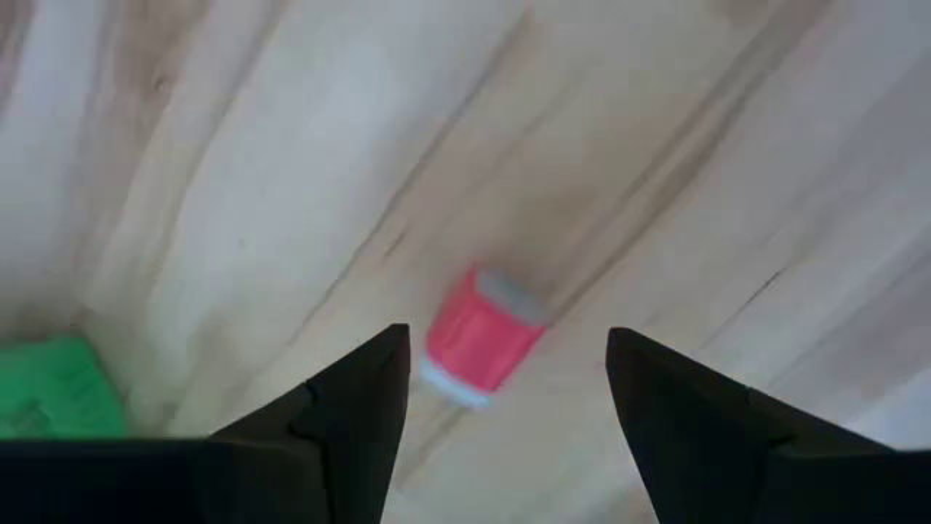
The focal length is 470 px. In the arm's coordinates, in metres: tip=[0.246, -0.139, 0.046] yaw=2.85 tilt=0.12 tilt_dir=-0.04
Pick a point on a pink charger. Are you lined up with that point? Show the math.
Pink charger: at (489, 325)
Spot straight below the gripper: (515, 253)
Offset right in the image ≈ -0.006 m
Offset up in the image ≈ -0.011 m
Image right, in the arm's axes = (cos(yaw), sin(yaw)) = (cos(2.85), sin(2.85)) = (-0.958, 0.287)
Image up, in the arm's axes = (-sin(yaw), cos(yaw)) = (-0.287, -0.958)
Move = offset right * image right + offset up * image up = -0.006 * (-0.958, 0.287) + (-0.011) * (-0.287, -0.958) = (0.009, 0.009) m
New position = tip + move = (0.246, -0.139) + (0.009, 0.009) = (0.255, -0.130) m
Distance to move = sqrt(0.009^2 + 0.009^2) = 0.013 m
Lined up (within 0.02 m)? 0.013 < 0.02, so yes
